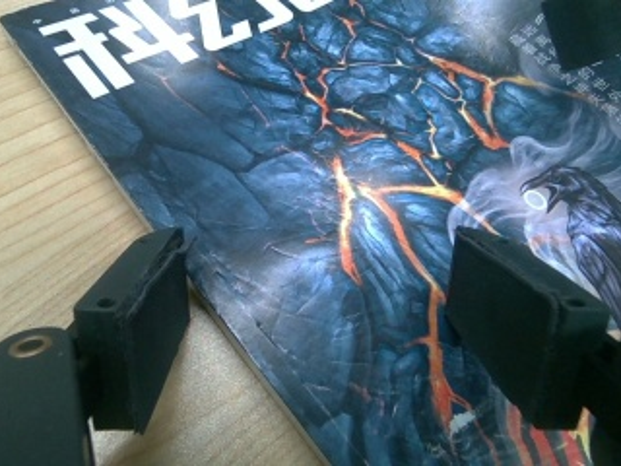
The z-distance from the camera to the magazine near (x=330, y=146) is 0.138 m.
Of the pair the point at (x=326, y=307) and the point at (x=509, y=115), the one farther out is the point at (x=509, y=115).
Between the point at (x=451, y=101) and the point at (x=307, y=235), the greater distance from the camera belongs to the point at (x=451, y=101).
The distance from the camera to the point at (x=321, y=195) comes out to 0.117 m.
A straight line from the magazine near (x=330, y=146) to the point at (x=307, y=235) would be 0.037 m long.
